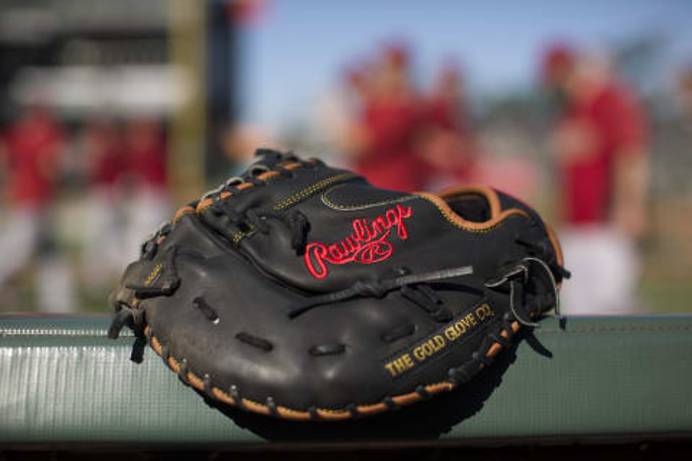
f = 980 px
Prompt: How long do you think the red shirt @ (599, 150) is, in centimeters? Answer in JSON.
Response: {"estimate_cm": 72.0}

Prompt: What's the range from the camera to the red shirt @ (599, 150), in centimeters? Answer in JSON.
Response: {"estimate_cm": 482.7}

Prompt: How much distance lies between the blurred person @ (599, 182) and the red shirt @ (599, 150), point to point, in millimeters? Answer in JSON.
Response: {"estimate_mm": 172}

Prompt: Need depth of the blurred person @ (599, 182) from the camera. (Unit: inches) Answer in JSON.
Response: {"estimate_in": 193.0}

